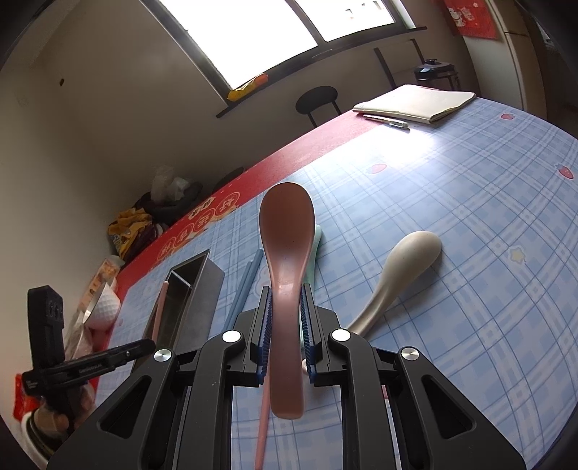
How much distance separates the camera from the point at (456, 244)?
14.1 cm
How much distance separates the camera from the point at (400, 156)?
25.9 cm
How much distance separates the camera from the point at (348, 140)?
37.8 cm
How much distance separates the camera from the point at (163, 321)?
26.1 cm
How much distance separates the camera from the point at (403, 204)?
20.4 cm
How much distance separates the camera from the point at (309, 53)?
99.7 cm
